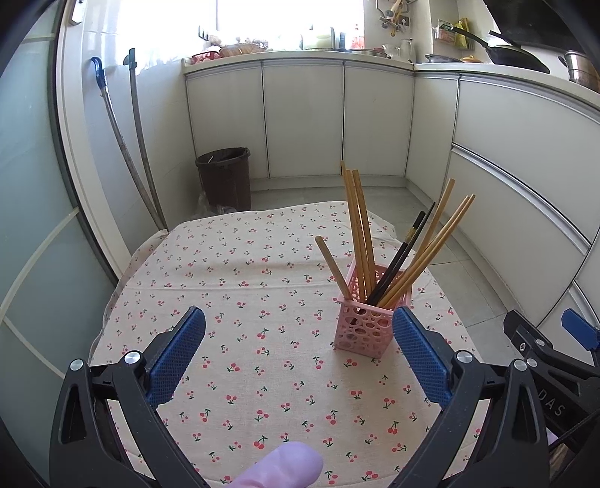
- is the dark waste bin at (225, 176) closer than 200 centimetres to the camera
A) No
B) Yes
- B) Yes
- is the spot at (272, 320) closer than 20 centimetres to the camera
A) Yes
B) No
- B) No
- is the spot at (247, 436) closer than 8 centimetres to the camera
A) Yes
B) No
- B) No
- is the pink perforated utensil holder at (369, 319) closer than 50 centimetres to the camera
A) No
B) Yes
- B) Yes
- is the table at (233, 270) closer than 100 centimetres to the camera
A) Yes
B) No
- A) Yes
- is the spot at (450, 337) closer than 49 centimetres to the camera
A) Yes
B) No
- A) Yes
